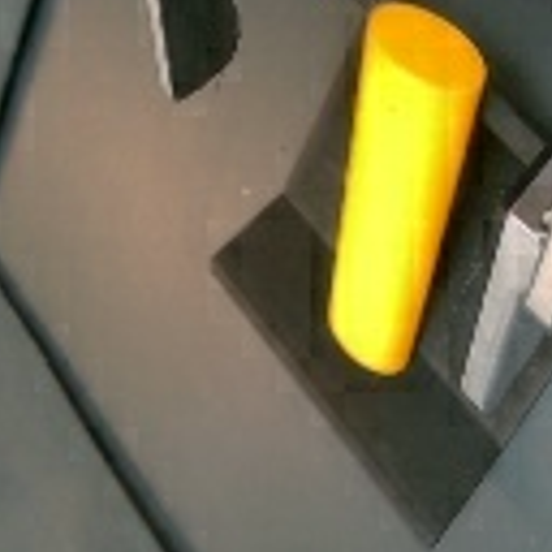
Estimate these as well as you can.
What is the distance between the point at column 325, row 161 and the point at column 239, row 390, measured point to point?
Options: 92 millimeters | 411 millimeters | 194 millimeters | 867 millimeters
92 millimeters
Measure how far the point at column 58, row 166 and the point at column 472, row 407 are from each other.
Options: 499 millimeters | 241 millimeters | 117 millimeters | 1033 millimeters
241 millimeters
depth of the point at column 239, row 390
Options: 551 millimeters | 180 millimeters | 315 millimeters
315 millimeters
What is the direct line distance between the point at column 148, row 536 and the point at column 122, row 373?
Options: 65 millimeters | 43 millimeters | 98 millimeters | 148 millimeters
65 millimeters
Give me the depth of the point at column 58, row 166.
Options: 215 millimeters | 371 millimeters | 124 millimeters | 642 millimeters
371 millimeters
